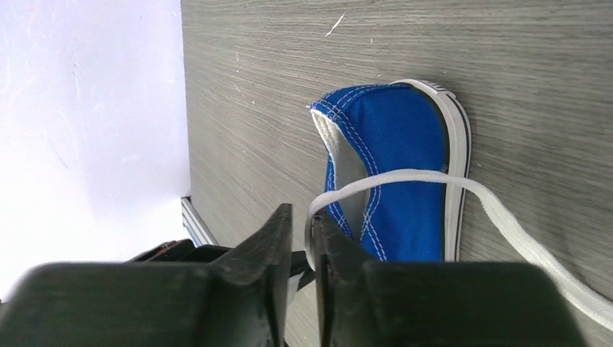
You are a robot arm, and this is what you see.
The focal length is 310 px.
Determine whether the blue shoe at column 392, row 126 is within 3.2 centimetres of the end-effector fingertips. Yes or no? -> no
